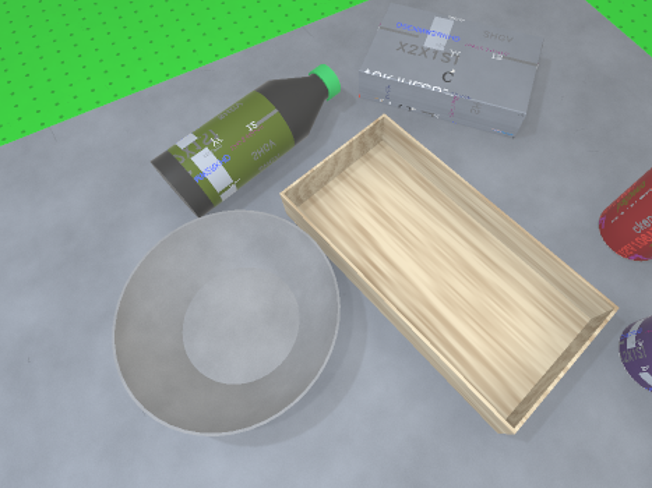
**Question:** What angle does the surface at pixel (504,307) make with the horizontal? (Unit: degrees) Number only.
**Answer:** 0

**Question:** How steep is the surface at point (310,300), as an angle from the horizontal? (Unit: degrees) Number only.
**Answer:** 45

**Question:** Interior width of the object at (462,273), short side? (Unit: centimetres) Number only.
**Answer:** 11.1

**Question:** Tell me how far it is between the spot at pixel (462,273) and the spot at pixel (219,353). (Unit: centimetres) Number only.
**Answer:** 19.5

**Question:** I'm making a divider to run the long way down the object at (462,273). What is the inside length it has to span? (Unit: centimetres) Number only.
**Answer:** 22.7

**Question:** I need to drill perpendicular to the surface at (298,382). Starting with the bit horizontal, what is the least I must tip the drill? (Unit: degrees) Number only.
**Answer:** 37

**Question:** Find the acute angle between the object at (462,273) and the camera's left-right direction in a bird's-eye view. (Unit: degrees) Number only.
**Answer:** 49

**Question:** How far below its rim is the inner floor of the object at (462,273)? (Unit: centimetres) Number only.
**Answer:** 3.5

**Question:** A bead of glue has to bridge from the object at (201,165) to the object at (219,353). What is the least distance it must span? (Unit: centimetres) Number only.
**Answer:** 1.6

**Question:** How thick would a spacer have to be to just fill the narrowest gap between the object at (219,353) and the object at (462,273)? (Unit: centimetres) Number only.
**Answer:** 1.0

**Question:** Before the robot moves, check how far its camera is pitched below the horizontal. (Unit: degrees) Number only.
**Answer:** 67

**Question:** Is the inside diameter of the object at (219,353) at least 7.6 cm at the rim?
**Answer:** yes

